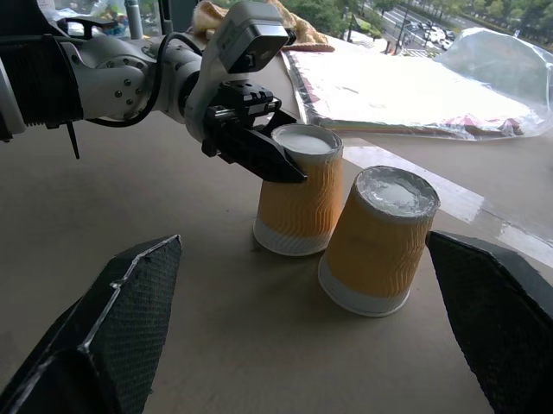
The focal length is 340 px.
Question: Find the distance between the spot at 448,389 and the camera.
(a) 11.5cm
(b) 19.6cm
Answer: (b)

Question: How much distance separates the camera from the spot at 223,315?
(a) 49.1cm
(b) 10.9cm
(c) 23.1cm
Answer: (c)

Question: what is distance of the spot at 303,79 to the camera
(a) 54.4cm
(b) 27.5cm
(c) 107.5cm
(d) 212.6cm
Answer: (a)

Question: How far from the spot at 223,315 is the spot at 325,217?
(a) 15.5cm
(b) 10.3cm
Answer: (b)

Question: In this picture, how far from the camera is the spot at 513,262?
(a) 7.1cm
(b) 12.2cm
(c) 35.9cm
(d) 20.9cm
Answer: (a)

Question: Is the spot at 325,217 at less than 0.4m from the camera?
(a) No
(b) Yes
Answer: (b)

